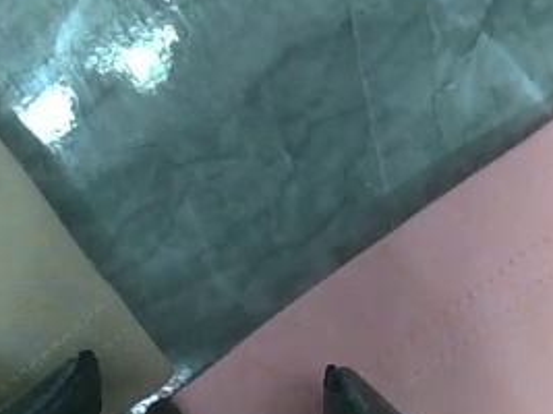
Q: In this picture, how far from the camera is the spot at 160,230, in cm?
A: 15.8 cm
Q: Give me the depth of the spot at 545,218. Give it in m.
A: 0.153 m
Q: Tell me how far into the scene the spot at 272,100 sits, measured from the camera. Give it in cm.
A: 15.4 cm
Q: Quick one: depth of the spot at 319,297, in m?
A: 0.150 m
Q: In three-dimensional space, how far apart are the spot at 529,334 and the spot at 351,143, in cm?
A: 4.9 cm
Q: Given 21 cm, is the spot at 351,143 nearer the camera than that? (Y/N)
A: Y
